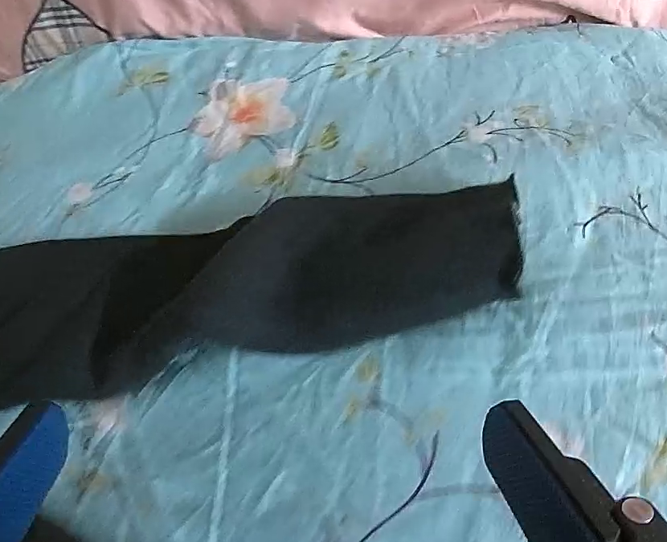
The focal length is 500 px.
the spot at pixel (657, 43) z distance from camera: 14.5 inches.
the spot at pixel (477, 260) z distance from camera: 8.9 inches.
the spot at pixel (299, 521) z distance from camera: 7.3 inches.
the spot at pixel (41, 370) z distance from camera: 10.6 inches.
the spot at pixel (256, 100) z distance from camera: 17.1 inches.
